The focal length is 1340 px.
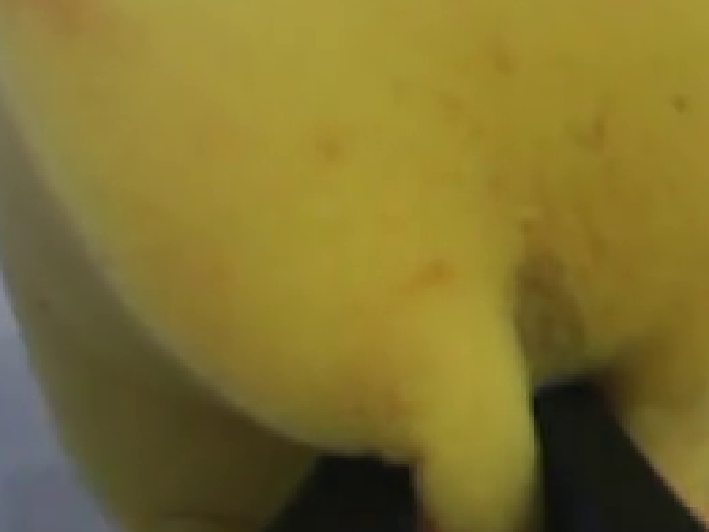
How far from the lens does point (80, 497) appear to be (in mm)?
218

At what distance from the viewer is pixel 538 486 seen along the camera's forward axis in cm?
10.6

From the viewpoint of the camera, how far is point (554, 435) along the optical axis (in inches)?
4.16

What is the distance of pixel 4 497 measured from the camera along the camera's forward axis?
218 millimetres

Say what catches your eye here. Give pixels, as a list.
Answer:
- sponge (470, 55)

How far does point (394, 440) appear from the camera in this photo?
0.336 ft
